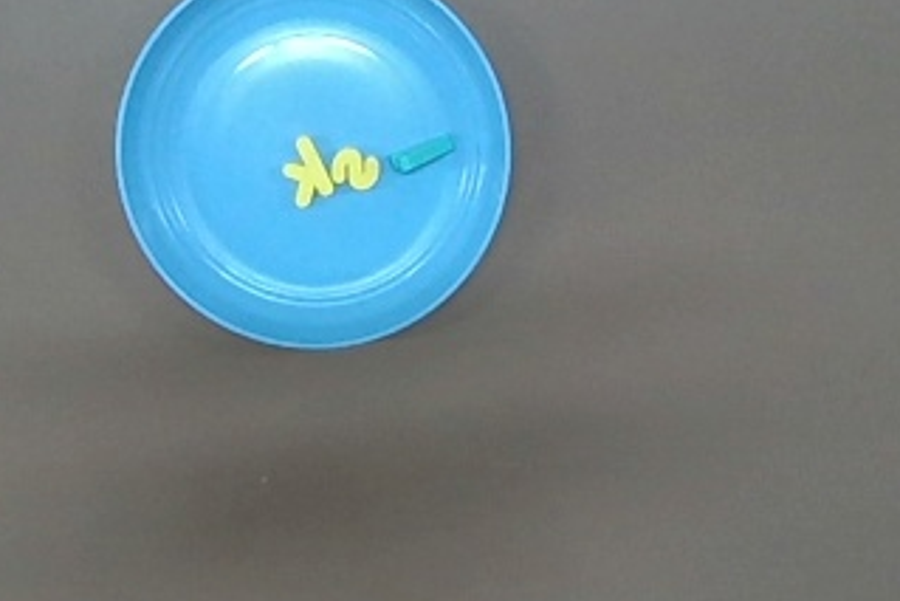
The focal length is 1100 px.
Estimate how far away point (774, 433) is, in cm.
60.7
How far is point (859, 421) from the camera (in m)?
0.608
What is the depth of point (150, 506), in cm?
60.6
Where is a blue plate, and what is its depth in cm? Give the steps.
Position in the image: (314, 131)
Opposite edges: (117, 150), (509, 150)
Apparent size = 509 - 117 = 392 px
Actual size ≈ 19.6 cm
Distance = focal length * actual size / apparent size = 1100 * 19.6 / 392 = 55.0 cm
